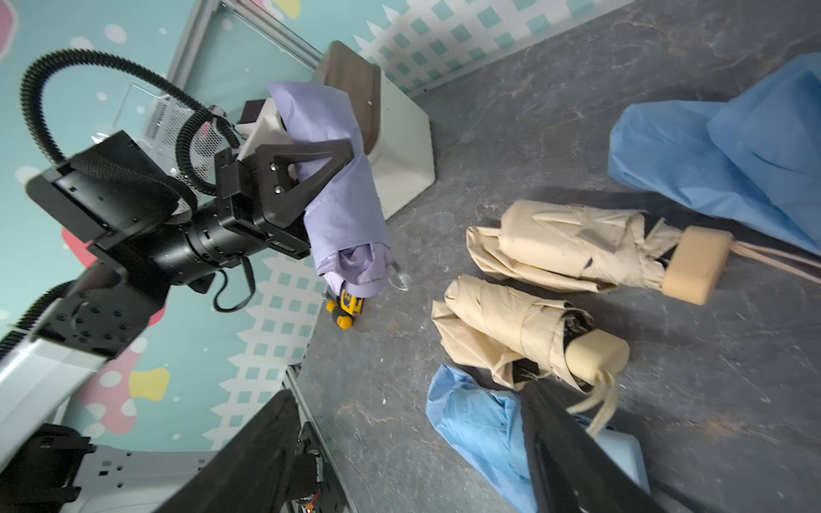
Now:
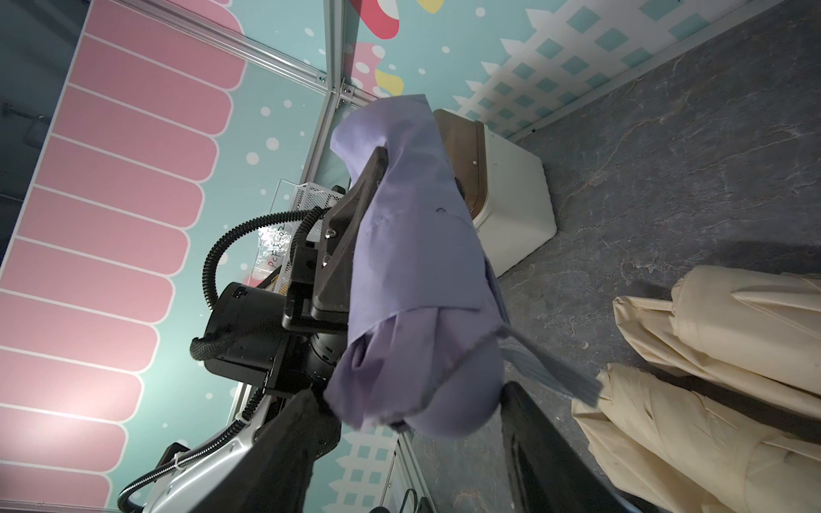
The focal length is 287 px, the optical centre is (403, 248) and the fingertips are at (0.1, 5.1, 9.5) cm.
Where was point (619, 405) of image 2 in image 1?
[462, 301]
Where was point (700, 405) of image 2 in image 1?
[507, 290]
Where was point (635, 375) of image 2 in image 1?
[474, 280]
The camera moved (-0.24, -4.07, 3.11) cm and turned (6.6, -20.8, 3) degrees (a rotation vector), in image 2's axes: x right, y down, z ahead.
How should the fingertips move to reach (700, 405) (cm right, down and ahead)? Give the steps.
In image 1: (507, 290)
Lens distortion: small, but non-square pixels can throw off triangulation
Depth by eye: about 20.3 cm
Right of the camera: about 21.1 cm
Down from the camera: about 10.4 cm
Offset = (right, down, depth) - fingertips = (21.1, 10.4, 20.3) - (0.1, 5.1, 9.5) = (21.0, 5.3, 10.8) cm
Between the fingers? no
